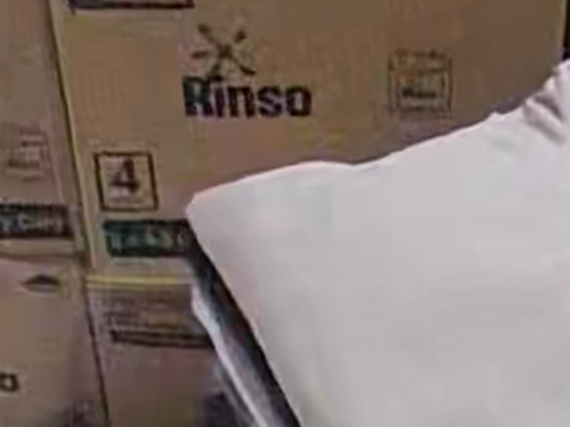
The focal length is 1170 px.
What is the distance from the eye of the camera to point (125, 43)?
89.9cm

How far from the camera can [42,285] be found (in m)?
1.07

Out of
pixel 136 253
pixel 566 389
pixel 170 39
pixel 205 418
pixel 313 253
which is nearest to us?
pixel 566 389

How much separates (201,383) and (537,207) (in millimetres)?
511

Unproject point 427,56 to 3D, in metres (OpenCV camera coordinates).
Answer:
(0.110, -0.121, 0.896)

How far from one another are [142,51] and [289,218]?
0.26 metres

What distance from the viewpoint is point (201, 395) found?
1120 millimetres

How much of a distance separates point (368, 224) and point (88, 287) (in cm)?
43.1

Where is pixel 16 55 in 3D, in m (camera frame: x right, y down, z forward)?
(-0.210, -0.124, 0.927)

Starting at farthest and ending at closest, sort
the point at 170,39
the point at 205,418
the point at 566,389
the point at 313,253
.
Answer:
the point at 205,418, the point at 170,39, the point at 313,253, the point at 566,389

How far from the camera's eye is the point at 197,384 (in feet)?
3.64

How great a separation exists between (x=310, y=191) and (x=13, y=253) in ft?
1.41

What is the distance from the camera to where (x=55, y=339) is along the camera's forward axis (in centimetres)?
112.1

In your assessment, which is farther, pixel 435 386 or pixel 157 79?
pixel 157 79

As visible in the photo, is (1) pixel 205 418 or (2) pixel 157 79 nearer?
(2) pixel 157 79

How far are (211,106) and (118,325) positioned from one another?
25.6 centimetres

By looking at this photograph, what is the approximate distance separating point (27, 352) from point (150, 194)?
0.800ft

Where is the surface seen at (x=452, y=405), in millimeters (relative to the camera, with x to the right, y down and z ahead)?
(87, 99, 609)

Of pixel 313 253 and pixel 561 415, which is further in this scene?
pixel 313 253

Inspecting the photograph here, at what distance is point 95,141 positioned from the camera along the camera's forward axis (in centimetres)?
97.1

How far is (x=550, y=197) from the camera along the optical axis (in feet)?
2.22

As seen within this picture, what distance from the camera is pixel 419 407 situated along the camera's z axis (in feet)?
2.02

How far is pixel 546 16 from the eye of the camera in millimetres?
860
